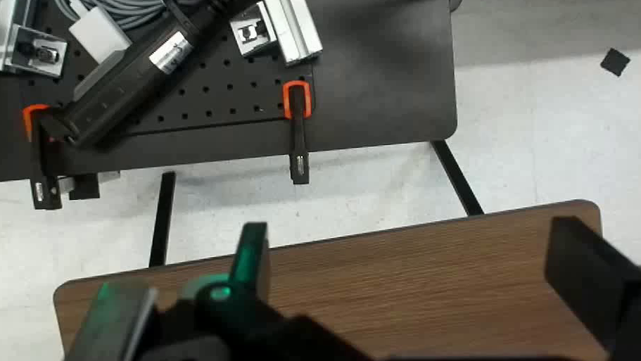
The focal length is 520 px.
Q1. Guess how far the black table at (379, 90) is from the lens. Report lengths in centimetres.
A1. 56.4 centimetres

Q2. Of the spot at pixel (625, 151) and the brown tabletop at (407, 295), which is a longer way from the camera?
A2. the spot at pixel (625, 151)

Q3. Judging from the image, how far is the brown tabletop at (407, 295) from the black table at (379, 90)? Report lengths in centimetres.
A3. 23.1 centimetres

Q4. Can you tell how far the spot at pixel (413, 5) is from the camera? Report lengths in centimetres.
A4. 55.5 centimetres

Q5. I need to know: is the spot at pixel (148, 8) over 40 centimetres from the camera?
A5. yes

